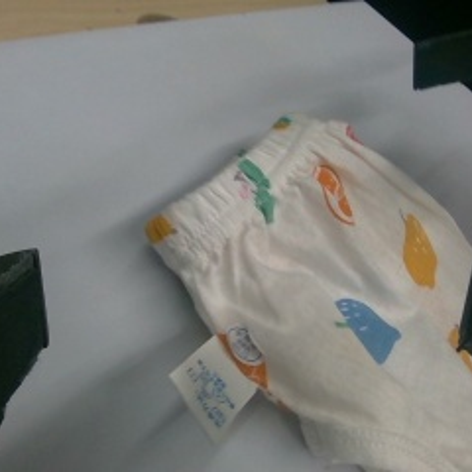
The span of the white care label at (211, 386) from edge to edge is 20 mm.
Of the white care label at (211, 386) and the trousers at (349, 295), the one farther from the camera is the trousers.
Measured from the camera, the waistband at (260, 181) is 156 mm away.
